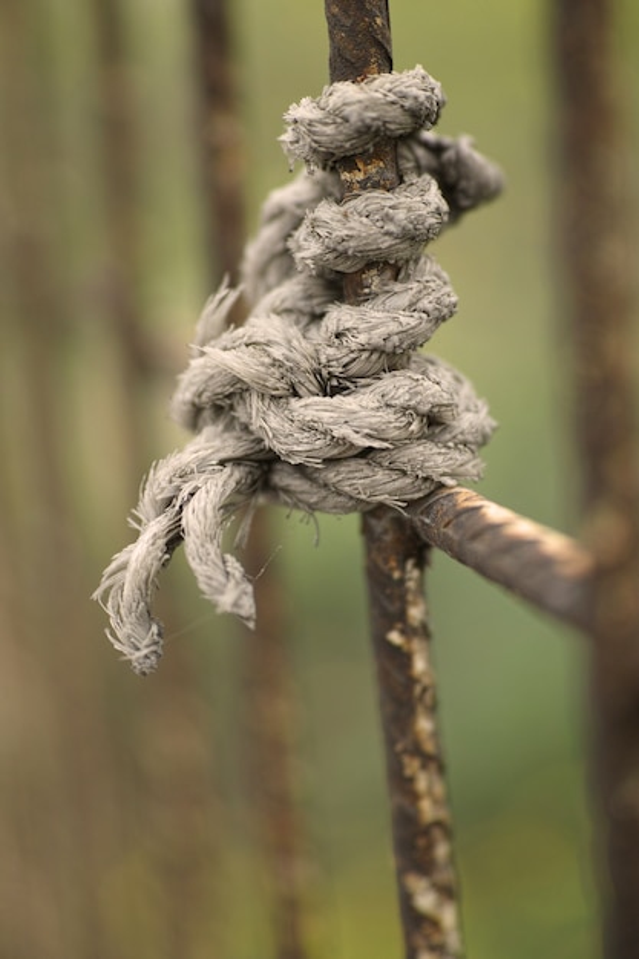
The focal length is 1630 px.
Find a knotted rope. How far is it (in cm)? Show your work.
Location: (316, 357)
Endpoints: (146, 670), (440, 91)
Apparent size = sqrt((440 - 146)^2 + (670 - 91)^2) = 649 px
Physical size ≈ 10.3 cm
Depth = focal length * physical size / apparent size = 1630 * 10.3 / 649 = 25.9 cm
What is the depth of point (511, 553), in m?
0.23
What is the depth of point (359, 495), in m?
0.26
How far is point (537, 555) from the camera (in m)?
0.22
